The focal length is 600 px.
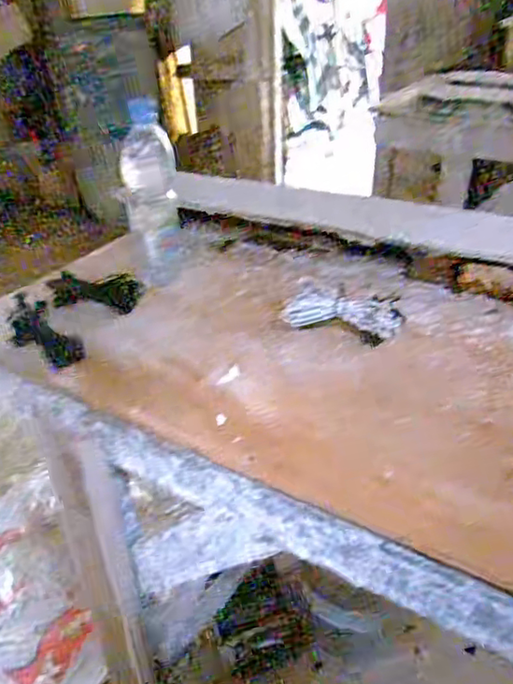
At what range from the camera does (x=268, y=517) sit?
1.912ft

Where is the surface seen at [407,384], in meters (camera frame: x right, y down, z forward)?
(0.162, 0.047, 0.658)

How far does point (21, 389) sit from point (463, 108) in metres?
1.370

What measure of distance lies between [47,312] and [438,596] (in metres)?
0.562

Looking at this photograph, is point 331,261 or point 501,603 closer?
point 501,603

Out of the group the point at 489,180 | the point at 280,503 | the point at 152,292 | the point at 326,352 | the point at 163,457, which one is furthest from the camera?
the point at 489,180

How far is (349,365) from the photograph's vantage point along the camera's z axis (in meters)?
0.686

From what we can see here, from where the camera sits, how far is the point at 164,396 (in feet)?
2.157

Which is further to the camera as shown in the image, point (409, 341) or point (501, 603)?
point (409, 341)

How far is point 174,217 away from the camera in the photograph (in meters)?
0.868

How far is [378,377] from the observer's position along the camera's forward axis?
0.671 m

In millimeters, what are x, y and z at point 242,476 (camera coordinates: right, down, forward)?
(-14, 133, 582)

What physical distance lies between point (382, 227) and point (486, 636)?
27.20 inches

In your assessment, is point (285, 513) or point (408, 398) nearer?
point (285, 513)

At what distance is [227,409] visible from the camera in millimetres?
634

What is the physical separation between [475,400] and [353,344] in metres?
0.149

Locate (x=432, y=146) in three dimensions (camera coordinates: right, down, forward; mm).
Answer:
(467, -516, 1727)

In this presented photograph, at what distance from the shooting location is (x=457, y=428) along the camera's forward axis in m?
0.605

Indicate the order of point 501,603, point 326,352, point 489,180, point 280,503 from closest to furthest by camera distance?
point 501,603
point 280,503
point 326,352
point 489,180

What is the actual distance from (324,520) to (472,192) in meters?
1.328

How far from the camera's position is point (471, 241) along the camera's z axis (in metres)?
0.935

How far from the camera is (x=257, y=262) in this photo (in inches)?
36.25

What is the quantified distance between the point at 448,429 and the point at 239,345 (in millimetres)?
262
